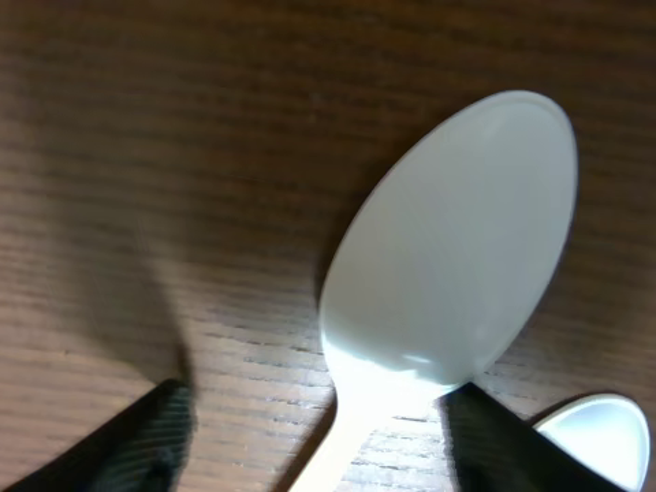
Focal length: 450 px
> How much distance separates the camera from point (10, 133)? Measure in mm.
Approximately 73 mm.
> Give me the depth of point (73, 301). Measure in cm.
Depth: 8.8 cm.
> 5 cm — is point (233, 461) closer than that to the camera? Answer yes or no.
no
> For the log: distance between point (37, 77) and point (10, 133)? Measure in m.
roughly 0.012 m
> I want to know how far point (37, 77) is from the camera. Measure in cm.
That's 6.9 cm.
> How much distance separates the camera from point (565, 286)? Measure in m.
I'd estimate 0.084 m.
